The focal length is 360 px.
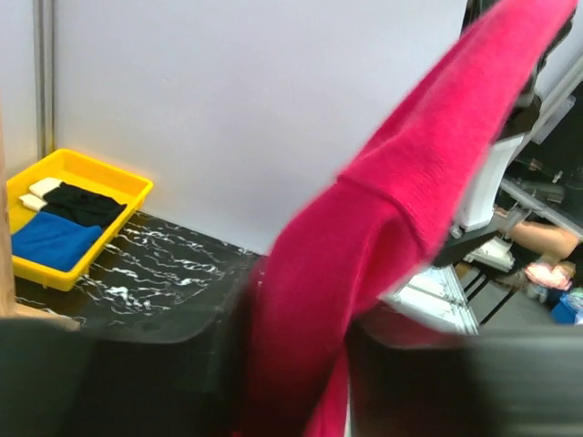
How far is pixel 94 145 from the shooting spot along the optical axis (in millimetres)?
897

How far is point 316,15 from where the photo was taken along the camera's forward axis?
0.70m

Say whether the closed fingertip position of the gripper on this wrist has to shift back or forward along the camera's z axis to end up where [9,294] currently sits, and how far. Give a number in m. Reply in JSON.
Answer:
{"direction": "forward", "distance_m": 0.384}

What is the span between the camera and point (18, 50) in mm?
707

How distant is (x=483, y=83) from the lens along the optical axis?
9.7cm

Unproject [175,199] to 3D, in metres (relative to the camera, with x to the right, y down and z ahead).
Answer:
(-0.320, -0.060, 0.967)

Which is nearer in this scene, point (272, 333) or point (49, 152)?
point (272, 333)

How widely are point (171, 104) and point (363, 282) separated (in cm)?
84.4

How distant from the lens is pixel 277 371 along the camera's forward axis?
9.7cm

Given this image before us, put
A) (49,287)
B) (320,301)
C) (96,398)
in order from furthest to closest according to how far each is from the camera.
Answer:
(49,287) > (320,301) > (96,398)

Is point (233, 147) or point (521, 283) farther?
point (521, 283)

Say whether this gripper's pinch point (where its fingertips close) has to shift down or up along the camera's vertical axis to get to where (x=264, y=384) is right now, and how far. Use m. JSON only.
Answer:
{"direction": "down", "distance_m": 0.026}

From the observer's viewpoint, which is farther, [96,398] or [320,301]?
[320,301]

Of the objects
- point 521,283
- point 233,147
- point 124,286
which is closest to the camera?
point 124,286

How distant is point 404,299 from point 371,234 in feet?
3.48

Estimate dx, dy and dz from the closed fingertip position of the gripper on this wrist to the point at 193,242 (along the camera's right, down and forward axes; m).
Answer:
(-0.254, 0.034, 0.766)

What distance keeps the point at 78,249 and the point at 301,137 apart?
53.6 cm

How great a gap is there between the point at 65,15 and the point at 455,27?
79.8 centimetres

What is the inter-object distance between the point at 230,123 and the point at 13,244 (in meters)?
0.51

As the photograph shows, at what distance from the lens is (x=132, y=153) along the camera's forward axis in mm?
903

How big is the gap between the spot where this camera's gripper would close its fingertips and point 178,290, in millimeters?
693

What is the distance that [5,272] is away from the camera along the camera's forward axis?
0.50 m

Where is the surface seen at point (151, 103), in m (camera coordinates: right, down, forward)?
(-0.331, -0.278, 0.828)

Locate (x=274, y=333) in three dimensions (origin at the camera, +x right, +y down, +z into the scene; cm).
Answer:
(-0.5, 3.0, 9.5)

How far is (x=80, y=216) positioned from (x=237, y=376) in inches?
33.11

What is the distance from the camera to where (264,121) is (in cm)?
83.1

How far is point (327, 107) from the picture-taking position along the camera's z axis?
80.1cm
